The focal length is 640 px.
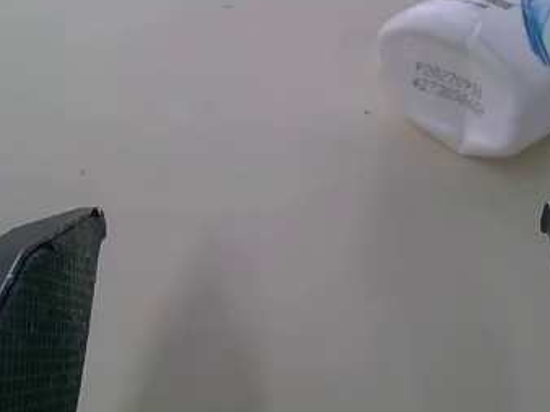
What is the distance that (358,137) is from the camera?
165 mm

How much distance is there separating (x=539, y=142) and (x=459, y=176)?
2.7 centimetres

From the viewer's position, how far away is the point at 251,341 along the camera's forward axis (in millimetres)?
121

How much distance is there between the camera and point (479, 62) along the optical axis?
5.75 inches

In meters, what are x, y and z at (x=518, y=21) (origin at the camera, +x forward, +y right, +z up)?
(0.148, 0.057, 0.043)

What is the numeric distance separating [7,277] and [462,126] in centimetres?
12.0

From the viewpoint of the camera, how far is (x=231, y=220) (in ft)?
0.463

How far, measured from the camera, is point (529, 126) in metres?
0.150

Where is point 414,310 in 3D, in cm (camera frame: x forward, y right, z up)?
(12.4, 2.7, -2.0)

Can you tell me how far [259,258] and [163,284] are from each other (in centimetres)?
2.0

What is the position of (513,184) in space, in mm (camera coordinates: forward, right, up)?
(152, 57, 5)

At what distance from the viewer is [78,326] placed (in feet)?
0.281

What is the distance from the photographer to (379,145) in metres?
0.163

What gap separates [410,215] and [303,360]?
4.5 cm

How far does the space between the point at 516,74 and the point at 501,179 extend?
0.025m

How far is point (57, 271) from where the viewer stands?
0.262 ft

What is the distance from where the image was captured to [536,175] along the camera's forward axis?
0.155 metres

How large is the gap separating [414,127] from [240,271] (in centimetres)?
6.6
